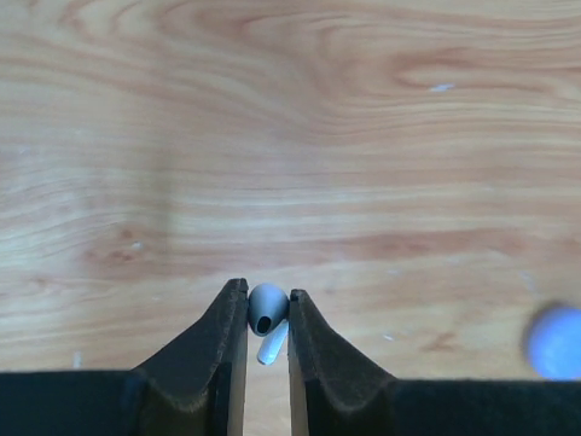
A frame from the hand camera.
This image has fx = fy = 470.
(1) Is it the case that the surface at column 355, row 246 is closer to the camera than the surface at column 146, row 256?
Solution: No.
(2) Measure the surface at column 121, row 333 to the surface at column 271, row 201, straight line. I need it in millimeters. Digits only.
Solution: 98
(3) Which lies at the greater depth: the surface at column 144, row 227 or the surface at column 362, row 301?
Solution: surface at column 362, row 301
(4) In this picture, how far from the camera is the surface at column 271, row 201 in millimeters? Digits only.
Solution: 237
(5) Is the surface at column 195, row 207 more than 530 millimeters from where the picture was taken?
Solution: No.
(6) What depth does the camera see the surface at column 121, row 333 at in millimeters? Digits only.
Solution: 223
